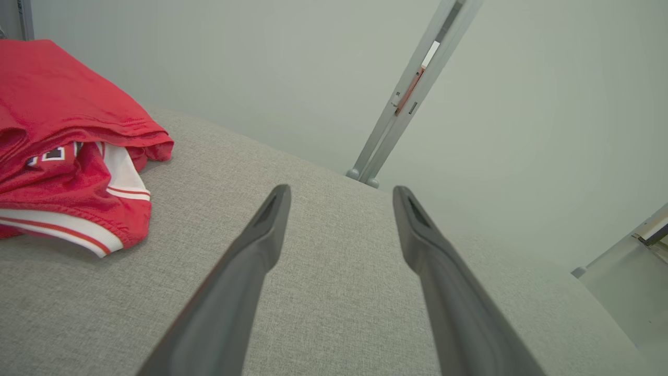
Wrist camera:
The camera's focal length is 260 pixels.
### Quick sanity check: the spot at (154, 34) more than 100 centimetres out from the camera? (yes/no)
No.

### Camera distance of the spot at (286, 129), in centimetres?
76

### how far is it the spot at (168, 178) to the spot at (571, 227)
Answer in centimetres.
120

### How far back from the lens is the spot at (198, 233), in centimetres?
26

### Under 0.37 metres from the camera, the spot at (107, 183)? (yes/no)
Yes.

